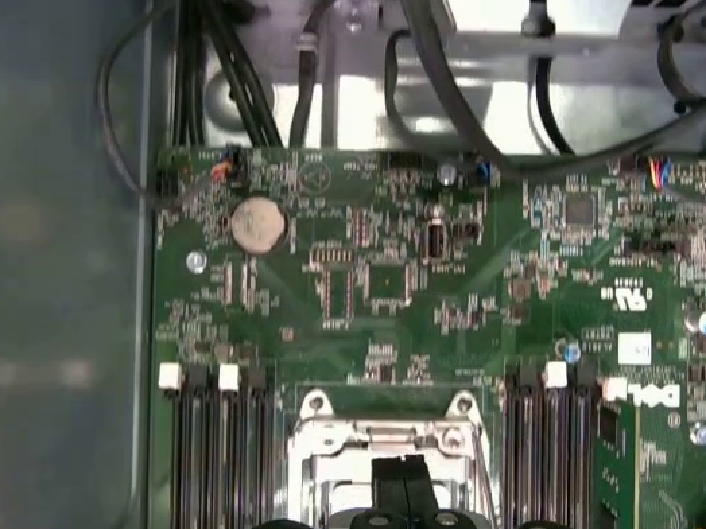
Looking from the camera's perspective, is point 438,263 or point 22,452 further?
point 438,263

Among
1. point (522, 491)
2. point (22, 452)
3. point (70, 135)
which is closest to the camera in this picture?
point (22, 452)

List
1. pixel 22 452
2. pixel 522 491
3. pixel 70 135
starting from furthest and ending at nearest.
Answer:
1. pixel 522 491
2. pixel 70 135
3. pixel 22 452

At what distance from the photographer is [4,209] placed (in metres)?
0.124

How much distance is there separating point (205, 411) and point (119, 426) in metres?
0.029

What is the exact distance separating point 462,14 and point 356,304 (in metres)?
0.111

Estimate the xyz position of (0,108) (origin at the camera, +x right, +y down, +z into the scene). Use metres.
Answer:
(-0.080, -0.035, 0.122)

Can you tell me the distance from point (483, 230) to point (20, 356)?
0.153m

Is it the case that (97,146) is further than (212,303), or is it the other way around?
(212,303)

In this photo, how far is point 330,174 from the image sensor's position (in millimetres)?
205

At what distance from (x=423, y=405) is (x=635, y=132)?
5.59 inches

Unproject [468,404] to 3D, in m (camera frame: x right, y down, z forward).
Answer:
(0.044, 0.053, 0.202)

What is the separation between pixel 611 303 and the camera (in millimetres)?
202

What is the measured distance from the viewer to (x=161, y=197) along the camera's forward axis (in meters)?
0.201

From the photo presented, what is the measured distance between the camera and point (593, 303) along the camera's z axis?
0.664 feet

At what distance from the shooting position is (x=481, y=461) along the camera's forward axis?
19.9cm

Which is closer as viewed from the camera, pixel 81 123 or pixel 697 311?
pixel 81 123

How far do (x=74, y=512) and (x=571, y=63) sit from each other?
23.9 centimetres

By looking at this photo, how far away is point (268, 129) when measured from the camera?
8.47 inches

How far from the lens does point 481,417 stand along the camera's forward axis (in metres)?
0.201

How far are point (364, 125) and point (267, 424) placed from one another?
0.405 feet

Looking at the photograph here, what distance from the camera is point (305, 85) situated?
220mm

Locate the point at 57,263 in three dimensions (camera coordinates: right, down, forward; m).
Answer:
(-0.079, 0.000, 0.145)
